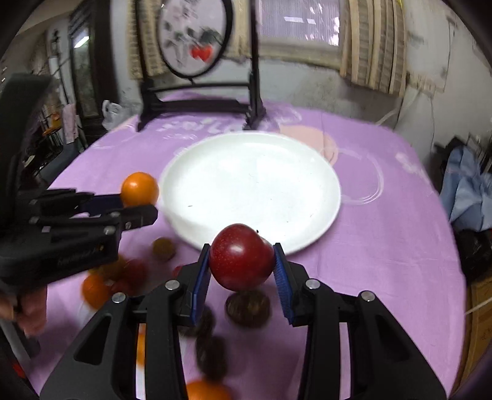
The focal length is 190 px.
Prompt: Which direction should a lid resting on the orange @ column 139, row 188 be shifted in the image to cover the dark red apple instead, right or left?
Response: Right.

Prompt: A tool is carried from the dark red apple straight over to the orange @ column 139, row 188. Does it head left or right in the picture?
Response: Left.

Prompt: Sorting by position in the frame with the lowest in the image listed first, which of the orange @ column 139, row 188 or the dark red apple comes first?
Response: The dark red apple.

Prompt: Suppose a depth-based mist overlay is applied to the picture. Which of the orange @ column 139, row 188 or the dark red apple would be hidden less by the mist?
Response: The dark red apple.

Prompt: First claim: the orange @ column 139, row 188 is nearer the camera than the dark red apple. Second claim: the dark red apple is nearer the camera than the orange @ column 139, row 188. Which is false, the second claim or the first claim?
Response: The first claim.

